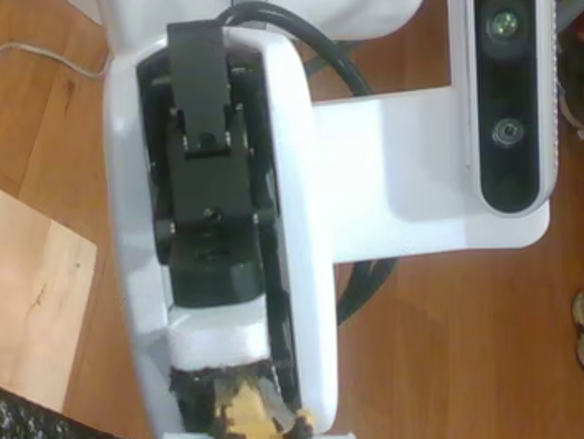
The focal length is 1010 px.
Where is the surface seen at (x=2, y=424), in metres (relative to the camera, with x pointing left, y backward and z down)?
(0.160, -0.552, 0.113)

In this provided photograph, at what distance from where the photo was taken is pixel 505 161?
0.347 metres

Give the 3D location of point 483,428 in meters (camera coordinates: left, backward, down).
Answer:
(-0.451, -2.376, 0.490)

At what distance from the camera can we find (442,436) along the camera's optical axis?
88.30 inches

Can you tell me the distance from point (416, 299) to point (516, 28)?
2.078 m

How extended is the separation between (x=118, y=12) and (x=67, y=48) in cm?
158.4

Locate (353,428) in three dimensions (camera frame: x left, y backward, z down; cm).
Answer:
(-12.4, -204.1, 42.3)

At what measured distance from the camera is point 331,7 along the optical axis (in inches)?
16.09

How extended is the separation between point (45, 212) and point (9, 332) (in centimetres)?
108.2

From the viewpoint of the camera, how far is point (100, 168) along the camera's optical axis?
1873mm

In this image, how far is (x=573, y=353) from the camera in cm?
283.3

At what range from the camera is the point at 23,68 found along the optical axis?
1824mm

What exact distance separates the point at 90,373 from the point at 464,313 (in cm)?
121.1

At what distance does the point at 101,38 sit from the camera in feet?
6.569

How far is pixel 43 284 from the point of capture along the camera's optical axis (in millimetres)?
720

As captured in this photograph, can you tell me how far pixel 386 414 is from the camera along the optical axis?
6.996 feet

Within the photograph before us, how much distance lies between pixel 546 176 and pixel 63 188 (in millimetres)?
1529
